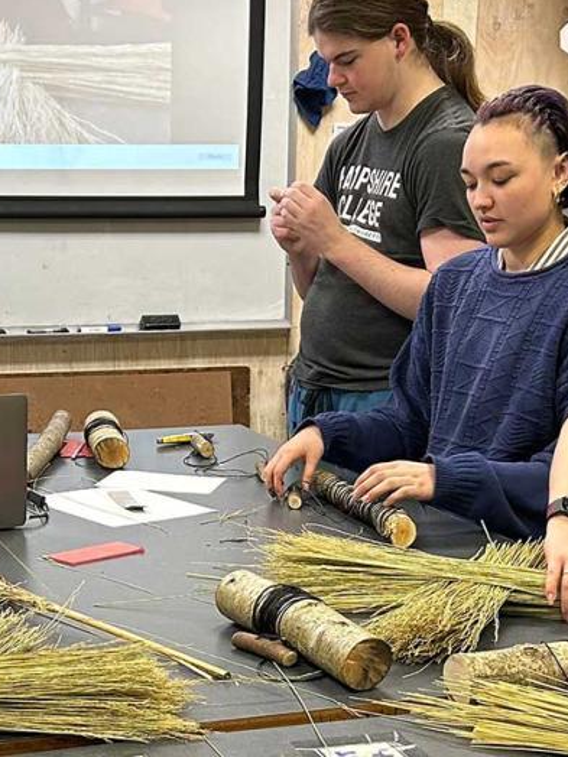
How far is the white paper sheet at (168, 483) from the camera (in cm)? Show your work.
Edge pixels: (103, 478), (219, 487)
True span ≈ 22.2 cm
Apparent span = sqrt((219 - 103)^2 + (487 - 478)^2) = 116 px
Focal length ≈ 1230 px
Distance = focal length * true span / apparent span = 1230 * 22.2 / 116 = 235.4 cm
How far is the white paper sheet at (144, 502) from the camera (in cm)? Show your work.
Edge pixels: (46, 503), (213, 512)
True span ≈ 29.1 cm
Apparent span = sqrt((213 - 46)^2 + (512 - 503)^2) = 167 px
Distance = focal length * true span / apparent span = 1230 * 29.1 / 167 = 214.3 cm
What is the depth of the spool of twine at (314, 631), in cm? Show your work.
Edge pixels: (219, 581), (386, 674)
True span ≈ 22.3 cm
Apparent span = sqrt((386 - 219)^2 + (674 - 581)^2) = 191 px
Distance = focal length * true span / apparent span = 1230 * 22.3 / 191 = 143.6 cm
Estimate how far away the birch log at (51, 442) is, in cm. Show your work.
Edge pixels: (70, 414), (27, 473)
True span ≈ 15.1 cm
Apparent span = sqrt((70 - 27)^2 + (473 - 414)^2) = 73 px
Distance = focal length * true span / apparent span = 1230 * 15.1 / 73 = 254.4 cm
